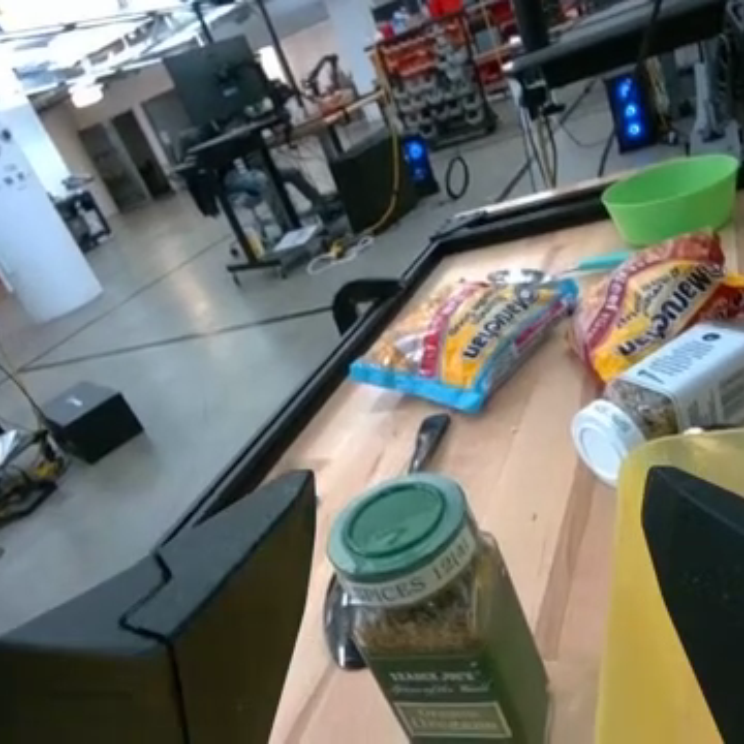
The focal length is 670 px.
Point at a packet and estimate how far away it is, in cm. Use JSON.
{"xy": [672, 288], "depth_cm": 38.4}
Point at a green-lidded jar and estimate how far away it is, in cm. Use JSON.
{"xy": [443, 637], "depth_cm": 20.0}
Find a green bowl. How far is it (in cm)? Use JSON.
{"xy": [672, 199], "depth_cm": 55.7}
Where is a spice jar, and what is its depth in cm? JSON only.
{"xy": [699, 383], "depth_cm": 32.3}
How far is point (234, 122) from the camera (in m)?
4.211
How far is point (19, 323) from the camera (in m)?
5.517
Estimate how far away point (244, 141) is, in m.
4.238
